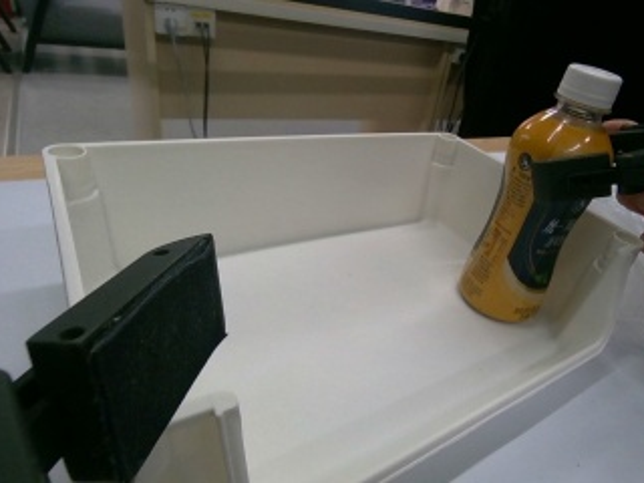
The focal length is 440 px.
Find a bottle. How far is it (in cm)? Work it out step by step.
Position in the image: (534, 216)
Opposite edges: (486, 317), (594, 70)
Span in the image = √((594 − 486)² + (317 − 70)²) = 270 px
Real span ≈ 16.3 cm
Distance = focal length × real span ÷ span in the image = 440 × 16.3 ÷ 270 = 26.6 cm
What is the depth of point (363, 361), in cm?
25.1
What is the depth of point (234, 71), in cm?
146.2
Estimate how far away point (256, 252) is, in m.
0.319
